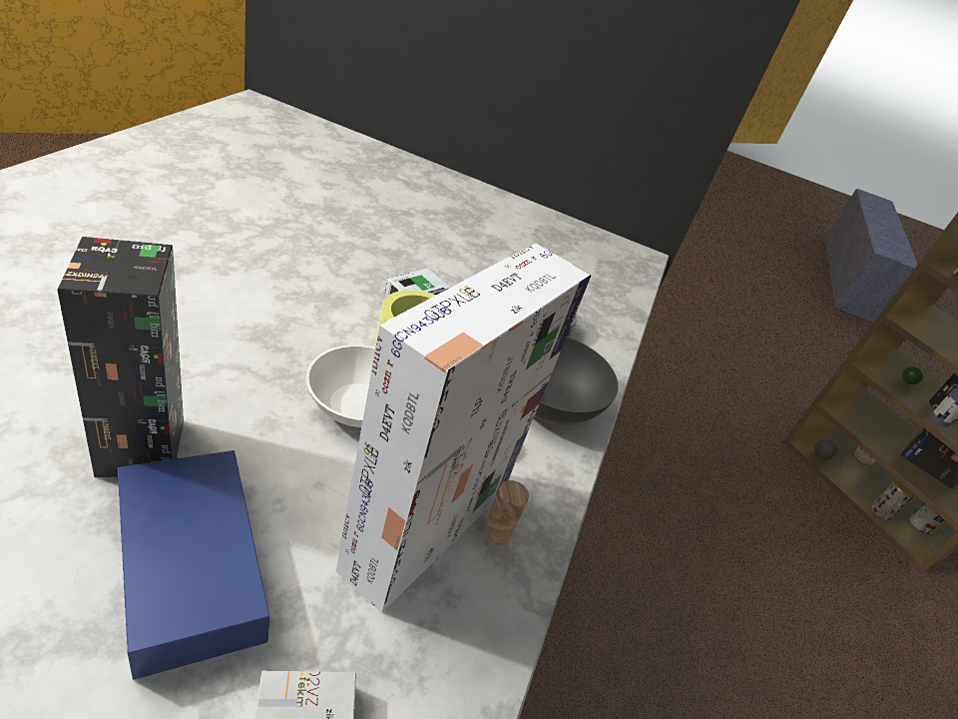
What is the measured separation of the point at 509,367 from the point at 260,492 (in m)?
0.30

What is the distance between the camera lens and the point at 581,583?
1.59m

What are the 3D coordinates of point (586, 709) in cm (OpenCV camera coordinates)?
(22.2, 72.4, 136.0)

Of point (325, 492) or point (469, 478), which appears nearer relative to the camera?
point (469, 478)

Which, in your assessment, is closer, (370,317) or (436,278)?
(370,317)

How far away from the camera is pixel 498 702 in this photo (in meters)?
0.54

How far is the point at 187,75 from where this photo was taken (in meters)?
2.74

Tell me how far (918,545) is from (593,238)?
1520 mm

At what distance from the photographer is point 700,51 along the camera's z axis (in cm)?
106.0

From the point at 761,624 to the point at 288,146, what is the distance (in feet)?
5.07

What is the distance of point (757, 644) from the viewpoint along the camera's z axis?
5.179 feet

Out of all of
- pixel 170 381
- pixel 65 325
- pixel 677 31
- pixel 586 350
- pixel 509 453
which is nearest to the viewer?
pixel 65 325

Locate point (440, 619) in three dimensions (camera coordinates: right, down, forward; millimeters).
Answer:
(-34, 230, 580)

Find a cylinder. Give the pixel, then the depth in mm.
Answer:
(505, 512), 623 mm

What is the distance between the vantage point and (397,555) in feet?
1.70

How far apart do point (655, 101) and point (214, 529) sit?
971mm

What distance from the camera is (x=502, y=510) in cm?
62.4

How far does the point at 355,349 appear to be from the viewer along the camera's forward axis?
2.542 ft
